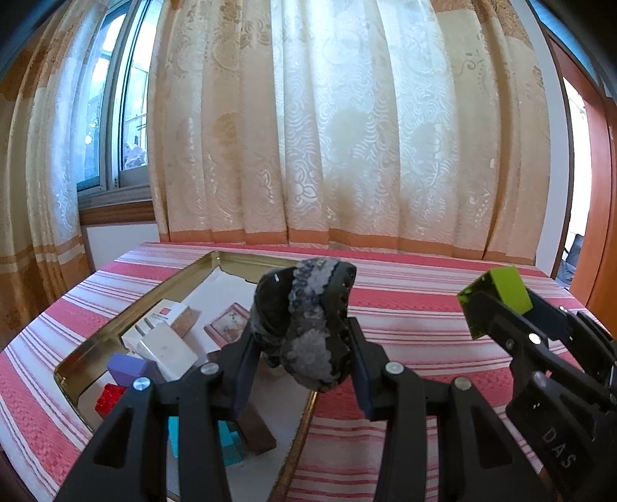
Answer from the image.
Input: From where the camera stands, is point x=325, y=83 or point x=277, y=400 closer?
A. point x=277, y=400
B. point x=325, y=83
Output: A.
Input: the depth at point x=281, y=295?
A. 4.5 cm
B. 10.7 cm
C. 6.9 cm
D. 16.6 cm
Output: B.
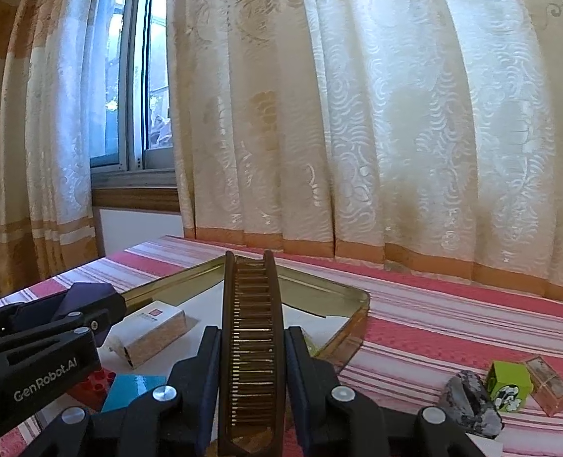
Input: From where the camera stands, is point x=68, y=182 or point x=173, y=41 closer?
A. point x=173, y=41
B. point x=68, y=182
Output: A.
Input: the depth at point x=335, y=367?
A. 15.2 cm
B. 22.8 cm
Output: B.
